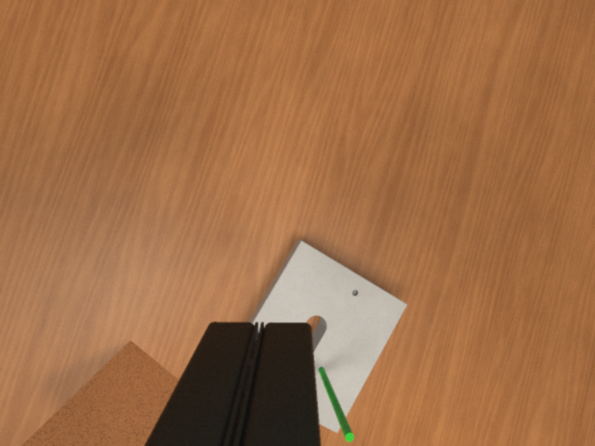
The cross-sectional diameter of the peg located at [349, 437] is 0.4 cm.
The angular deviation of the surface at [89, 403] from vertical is 37 deg.
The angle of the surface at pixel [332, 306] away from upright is 90 deg.
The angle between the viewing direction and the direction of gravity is 8 deg.
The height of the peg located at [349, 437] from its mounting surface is 5.7 cm.
